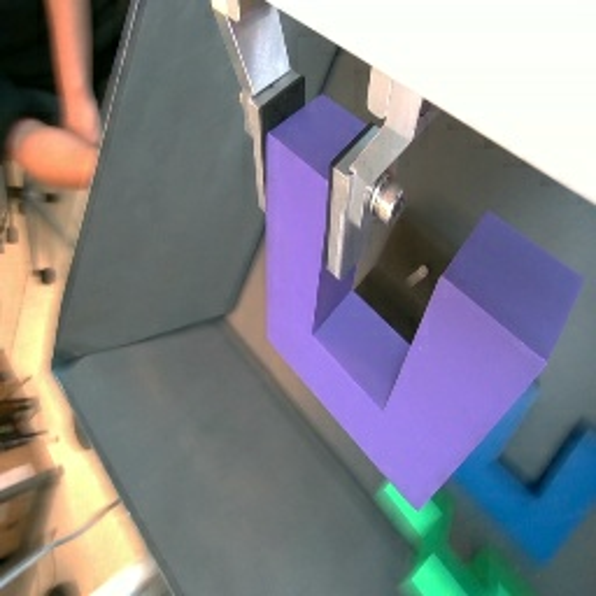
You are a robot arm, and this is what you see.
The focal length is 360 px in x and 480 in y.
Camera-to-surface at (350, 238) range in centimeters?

Around 12.5 cm.

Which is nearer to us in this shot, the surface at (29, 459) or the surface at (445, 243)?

The surface at (445, 243).

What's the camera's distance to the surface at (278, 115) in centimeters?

Around 13.2 cm.

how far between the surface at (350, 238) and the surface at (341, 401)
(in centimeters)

Around 6.9 cm.

